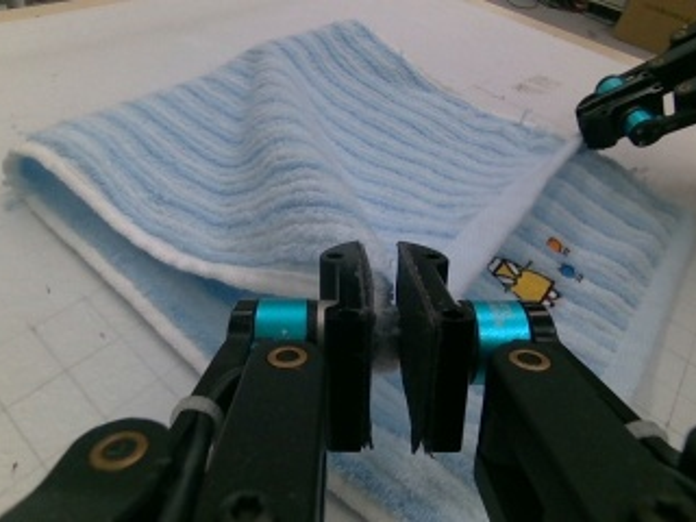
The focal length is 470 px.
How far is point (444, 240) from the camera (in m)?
0.220
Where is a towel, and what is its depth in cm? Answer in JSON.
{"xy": [318, 101], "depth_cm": 28.5}
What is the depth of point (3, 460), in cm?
13.5
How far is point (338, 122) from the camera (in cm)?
27.8
